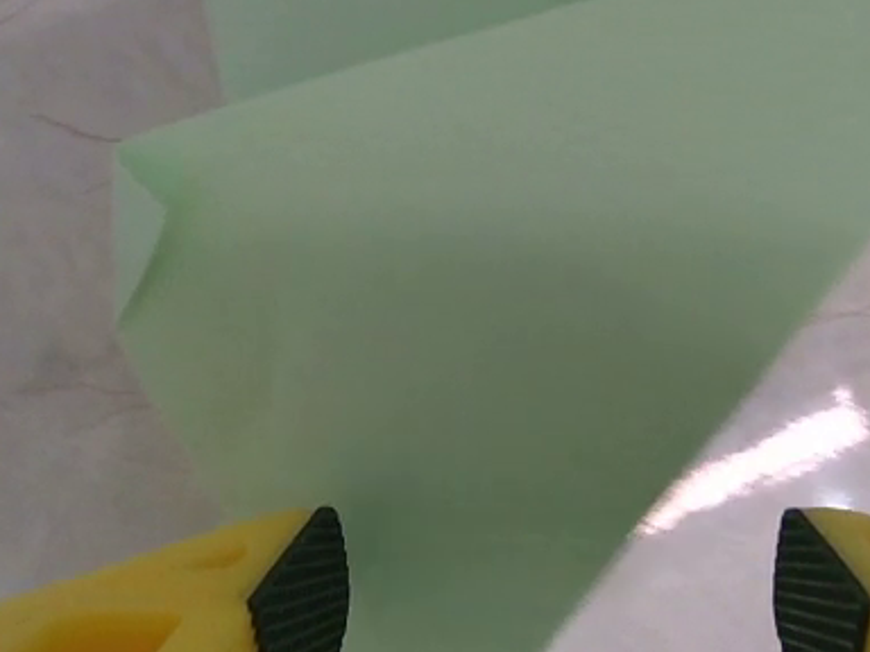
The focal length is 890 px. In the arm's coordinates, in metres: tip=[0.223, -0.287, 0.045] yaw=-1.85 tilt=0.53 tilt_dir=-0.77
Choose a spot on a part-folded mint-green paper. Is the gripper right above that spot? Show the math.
Part-folded mint-green paper: pixel (519, 309)
Spot straight below the gripper: (505, 487)
Error right in the picture: about 0.001 m
Error up in the picture: about 0.024 m
Picture right, in the arm's axes = (cos(yaw), sin(yaw)) = (cos(-1.85), sin(-1.85)) = (-0.276, -0.961)
Picture up, in the arm's axes = (-sin(yaw), cos(yaw)) = (0.961, -0.276)
Move = error right * picture right + error up * picture up = 0.001 * (-0.276, -0.961) + 0.024 * (0.961, -0.276) = (0.023, -0.008) m
Target = tip + move = (0.223, -0.287) + (0.023, -0.008) = (0.246, -0.295) m
Length of the move = sqrt(0.023^2 + (-0.008)^2) = 0.024 m
Lined up (within 0.02 m)? 0.024 >= 0.02, so no
